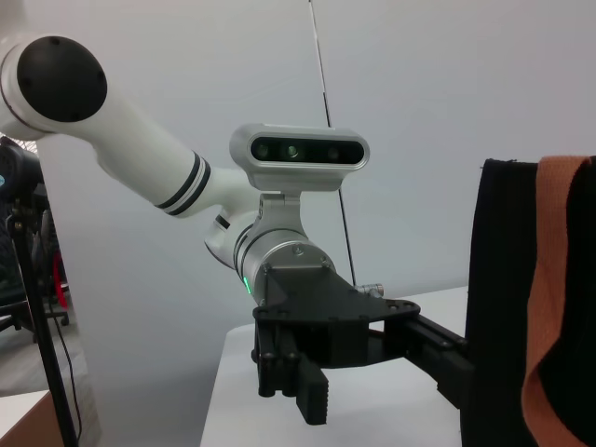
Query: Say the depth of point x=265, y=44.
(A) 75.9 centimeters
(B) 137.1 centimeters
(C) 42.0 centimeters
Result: A
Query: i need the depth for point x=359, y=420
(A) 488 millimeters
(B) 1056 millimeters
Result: A
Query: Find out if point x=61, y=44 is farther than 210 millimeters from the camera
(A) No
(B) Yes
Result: B
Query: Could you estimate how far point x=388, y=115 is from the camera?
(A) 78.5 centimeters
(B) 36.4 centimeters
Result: A
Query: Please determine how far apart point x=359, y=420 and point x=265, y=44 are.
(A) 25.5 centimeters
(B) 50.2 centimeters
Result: B
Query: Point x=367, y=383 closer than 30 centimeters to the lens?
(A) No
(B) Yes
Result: A
